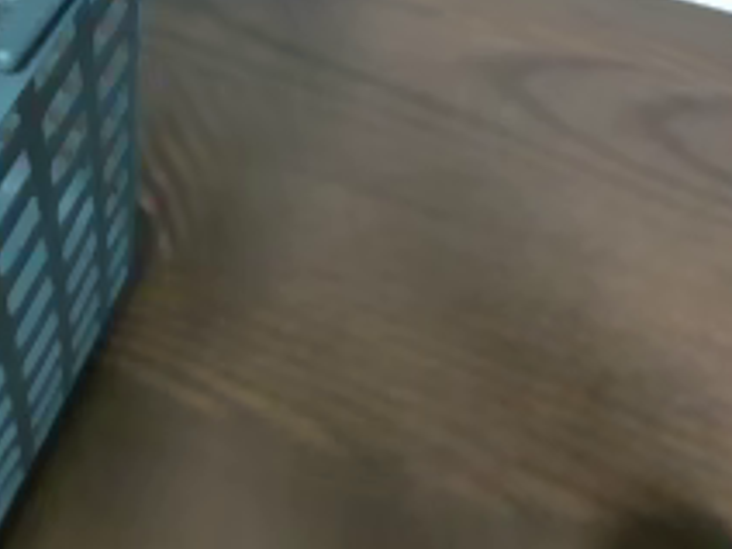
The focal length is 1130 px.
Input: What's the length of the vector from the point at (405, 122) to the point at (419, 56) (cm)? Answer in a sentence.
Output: Taking depth into account, the point at (405, 122) and the point at (419, 56) are 5.1cm apart.
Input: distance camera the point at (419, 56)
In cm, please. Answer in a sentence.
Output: Measured from the camera, the point at (419, 56) is 64.2cm away.
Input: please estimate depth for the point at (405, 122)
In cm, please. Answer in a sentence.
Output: From the lens, the point at (405, 122) is about 61.4cm away.
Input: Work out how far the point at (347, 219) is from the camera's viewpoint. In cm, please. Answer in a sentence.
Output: The point at (347, 219) sits 57.6cm from the camera.
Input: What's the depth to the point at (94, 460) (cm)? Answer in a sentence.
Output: From the viewpoint of this photo, the point at (94, 460) is 49.4cm away.
